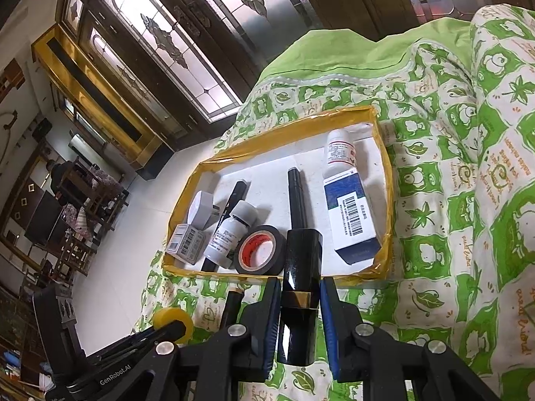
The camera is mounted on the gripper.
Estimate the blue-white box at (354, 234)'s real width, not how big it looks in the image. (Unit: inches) 1.4 inches
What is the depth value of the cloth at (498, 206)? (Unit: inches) 3.7 inches
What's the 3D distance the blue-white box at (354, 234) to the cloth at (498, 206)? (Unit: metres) 0.108 metres
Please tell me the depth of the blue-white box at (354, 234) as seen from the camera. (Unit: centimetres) 17.9 centimetres
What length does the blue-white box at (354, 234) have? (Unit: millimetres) 82 millimetres
